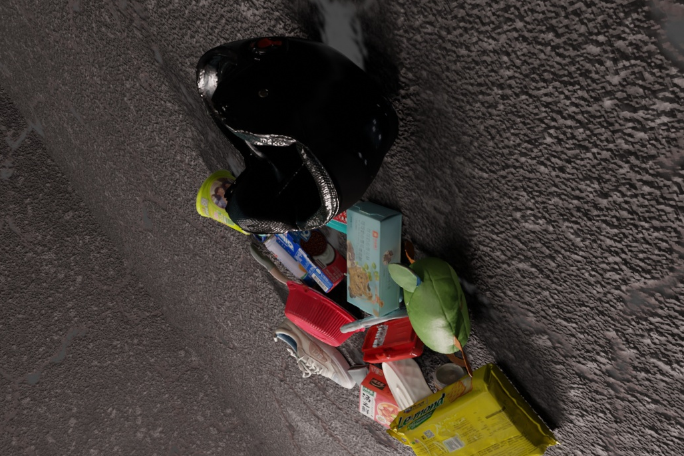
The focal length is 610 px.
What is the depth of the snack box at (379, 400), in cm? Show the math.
Endpoints: (378, 367), (378, 423)
True span: about 12.1 cm
Span in pixels = 423 - 367 = 56 px
Distance from the camera = focal length * true span / span in pixels = 610 * 12.1 / 56 = 131.8 cm
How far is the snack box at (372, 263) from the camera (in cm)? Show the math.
Endpoints: (373, 203), (374, 315)
True span: about 17.9 cm
Span in pixels = sqrt((374 - 373)^2 + (315 - 203)^2) = 112 px
Distance from the camera = focal length * true span / span in pixels = 610 * 17.9 / 112 = 97.5 cm
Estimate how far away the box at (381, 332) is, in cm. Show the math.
Endpoints: (340, 331), (407, 314)
True span: about 12.5 cm
Span in pixels = sqrt((407 - 340)^2 + (331 - 314)^2) = 69 px
Distance from the camera = focal length * true span / span in pixels = 610 * 12.5 / 69 = 110.5 cm
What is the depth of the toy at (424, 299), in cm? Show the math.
Endpoints: (408, 241), (462, 367)
True span: about 20.3 cm
Span in pixels = sqrt((462 - 408)^2 + (367 - 241)^2) = 137 px
Distance from the camera = focal length * true span / span in pixels = 610 * 20.3 / 137 = 90.4 cm
